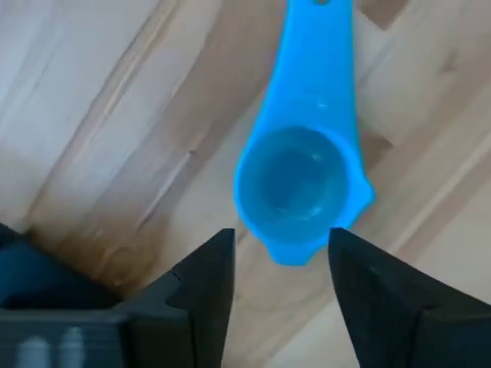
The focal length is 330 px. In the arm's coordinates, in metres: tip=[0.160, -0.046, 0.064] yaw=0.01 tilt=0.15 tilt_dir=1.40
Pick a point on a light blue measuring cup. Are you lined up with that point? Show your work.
Light blue measuring cup: pixel (297, 194)
Where the gripper would land: (271, 196)
Offset right in the image ≈ 0.015 m
Offset up in the image ≈ 0.000 m
Image right, in the arm's axes = (cos(yaw), sin(yaw)) = (cos(0.01), sin(0.01)) = (1.000, 0.010)
Image up, in the arm's axes = (-sin(yaw), cos(yaw)) = (-0.010, 1.000)
Move = offset right × image right + offset up × image up = 0.015 × (1.000, 0.010) + 0.000 × (-0.010, 1.000) = (0.015, 0.000) m
Goal = tip + move = (0.160, -0.046) + (0.015, 0.000) = (0.175, -0.046) m
Length of the move = √(0.015² + 0.000²) = 0.015 m
Lined up (within 0.02 m)? 0.015 < 0.02, so yes
